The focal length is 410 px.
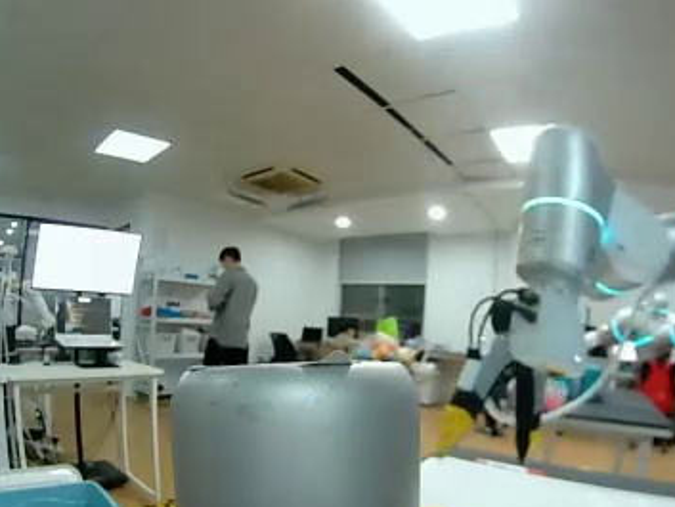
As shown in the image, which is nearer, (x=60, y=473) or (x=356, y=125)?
(x=60, y=473)

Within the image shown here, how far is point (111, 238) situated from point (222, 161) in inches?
82.17

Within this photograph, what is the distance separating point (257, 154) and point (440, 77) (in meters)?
1.982

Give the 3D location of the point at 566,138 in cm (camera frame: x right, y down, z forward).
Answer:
(26.4, -14.8, 40.8)

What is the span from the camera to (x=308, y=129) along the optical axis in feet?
10.928

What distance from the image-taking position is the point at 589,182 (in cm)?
38.4

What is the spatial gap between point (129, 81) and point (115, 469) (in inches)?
103.14

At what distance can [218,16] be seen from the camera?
1.933 meters

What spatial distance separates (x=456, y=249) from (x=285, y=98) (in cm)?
357.4

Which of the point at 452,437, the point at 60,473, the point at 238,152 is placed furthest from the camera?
the point at 238,152

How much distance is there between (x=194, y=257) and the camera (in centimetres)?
508.9

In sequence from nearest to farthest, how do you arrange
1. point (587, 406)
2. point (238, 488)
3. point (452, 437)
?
point (238, 488) → point (452, 437) → point (587, 406)

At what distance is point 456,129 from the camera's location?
3.103 m

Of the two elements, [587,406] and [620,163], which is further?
[620,163]

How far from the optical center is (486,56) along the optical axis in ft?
7.069

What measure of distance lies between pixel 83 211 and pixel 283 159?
3.137 metres

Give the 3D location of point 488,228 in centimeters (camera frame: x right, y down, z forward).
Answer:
(207.7, -41.7, 536.8)

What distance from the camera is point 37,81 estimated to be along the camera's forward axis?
215.9 centimetres

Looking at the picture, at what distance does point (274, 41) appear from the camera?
219.0 centimetres

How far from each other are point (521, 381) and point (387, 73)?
2.478m

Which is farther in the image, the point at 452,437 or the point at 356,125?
the point at 356,125

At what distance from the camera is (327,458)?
0.197ft

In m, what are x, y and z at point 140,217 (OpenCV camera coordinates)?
(-2.448, -0.561, 4.706)
